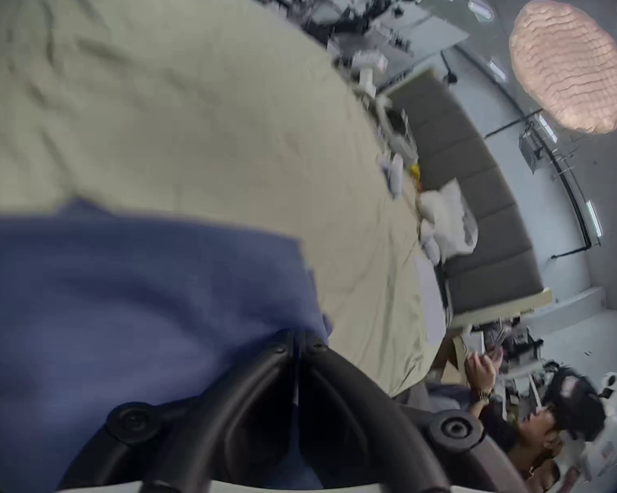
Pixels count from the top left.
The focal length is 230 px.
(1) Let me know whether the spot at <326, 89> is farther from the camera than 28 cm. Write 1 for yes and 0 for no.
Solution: 1
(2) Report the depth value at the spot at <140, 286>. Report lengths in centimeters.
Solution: about 9.4 cm
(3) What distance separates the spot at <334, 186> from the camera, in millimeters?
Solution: about 314 mm
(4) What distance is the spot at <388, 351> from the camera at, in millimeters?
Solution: about 284 mm
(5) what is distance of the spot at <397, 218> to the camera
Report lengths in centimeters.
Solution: about 48.3 cm
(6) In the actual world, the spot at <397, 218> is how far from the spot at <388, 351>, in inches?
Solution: about 11.9 in
